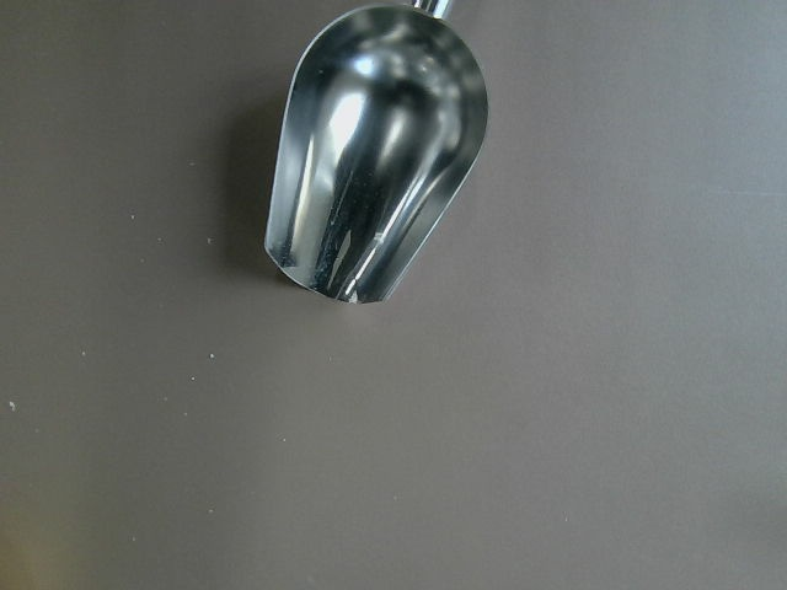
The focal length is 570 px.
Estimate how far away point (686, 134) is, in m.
0.323
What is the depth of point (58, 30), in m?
0.311
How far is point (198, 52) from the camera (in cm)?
31.4
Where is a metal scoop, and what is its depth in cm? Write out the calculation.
Location: (384, 129)
Opposite edges: (282, 130), (472, 163)
Apparent size = sqrt((472 - 282)^2 + (163 - 130)^2) = 193 px
Real size ≈ 9.6 cm
Distance = focal length * real size / apparent size = 570 * 9.6 / 193 = 28.4 cm
